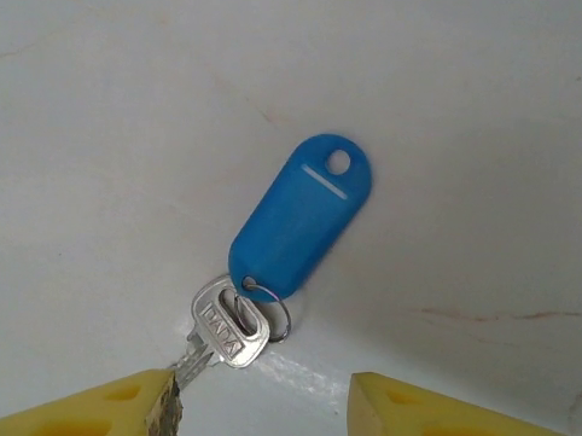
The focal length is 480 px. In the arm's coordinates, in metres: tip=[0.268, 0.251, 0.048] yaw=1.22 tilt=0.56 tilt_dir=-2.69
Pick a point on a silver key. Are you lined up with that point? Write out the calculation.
Silver key: at (228, 329)
Spot straight below the gripper: (316, 341)
Offset right in the picture ≈ -0.025 m
Offset up in the picture ≈ 0.001 m
Picture right, in the arm's axes = (cos(yaw), sin(yaw)) = (cos(1.22), sin(1.22)) = (0.344, 0.939)
Picture up, in the arm's axes = (-sin(yaw), cos(yaw)) = (-0.939, 0.344)
Move = offset right * picture right + offset up * picture up = -0.025 * (0.344, 0.939) + 0.001 * (-0.939, 0.344) = (-0.010, -0.023) m
Goal = tip + move = (0.268, 0.251) + (-0.010, -0.023) = (0.258, 0.228) m
Length of the move = sqrt((-0.010)^2 + (-0.023)^2) = 0.025 m
Lined up (within 0.02 m)? 0.025 >= 0.02, so no
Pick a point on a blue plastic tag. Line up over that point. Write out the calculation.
Blue plastic tag: at (303, 215)
Spot straight below the gripper: (316, 341)
Offset right in the picture ≈ -0.003 m
Offset up in the picture ≈ 0.033 m
Picture right, in the arm's axes = (cos(yaw), sin(yaw)) = (cos(1.22), sin(1.22)) = (0.344, 0.939)
Picture up, in the arm's axes = (-sin(yaw), cos(yaw)) = (-0.939, 0.344)
Move = offset right * picture right + offset up * picture up = -0.003 * (0.344, 0.939) + 0.033 * (-0.939, 0.344) = (-0.032, 0.009) m
Goal = tip + move = (0.268, 0.251) + (-0.032, 0.009) = (0.236, 0.260) m
Length of the move = sqrt((-0.032)^2 + 0.009^2) = 0.033 m
Lined up before moving (within 0.02 m)? 0.033 >= 0.02, so no
